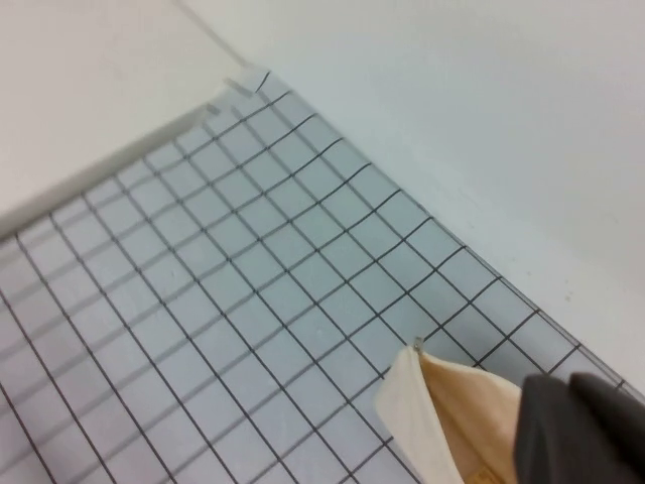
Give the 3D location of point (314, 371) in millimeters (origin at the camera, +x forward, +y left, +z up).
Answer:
(551, -1, -112)

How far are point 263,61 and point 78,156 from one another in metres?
0.235

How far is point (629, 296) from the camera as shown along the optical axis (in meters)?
0.484

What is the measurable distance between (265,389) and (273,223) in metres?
0.175

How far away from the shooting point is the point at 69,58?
2.396ft

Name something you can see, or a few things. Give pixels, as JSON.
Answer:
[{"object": "eraser", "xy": [482, 474]}]

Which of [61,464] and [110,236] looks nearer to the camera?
[61,464]

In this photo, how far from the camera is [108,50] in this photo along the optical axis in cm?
74.0

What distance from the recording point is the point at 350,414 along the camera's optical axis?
20.96 inches

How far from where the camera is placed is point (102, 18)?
2.515ft

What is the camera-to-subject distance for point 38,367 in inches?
21.54

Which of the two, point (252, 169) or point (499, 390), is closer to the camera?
point (499, 390)

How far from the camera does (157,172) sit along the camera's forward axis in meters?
0.654

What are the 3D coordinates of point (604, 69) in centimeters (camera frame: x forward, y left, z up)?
(37.6, -17.8, 11.1)

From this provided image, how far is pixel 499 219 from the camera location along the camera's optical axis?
551mm

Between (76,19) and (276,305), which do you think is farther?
(76,19)

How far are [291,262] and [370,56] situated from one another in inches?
8.22

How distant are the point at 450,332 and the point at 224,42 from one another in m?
0.450
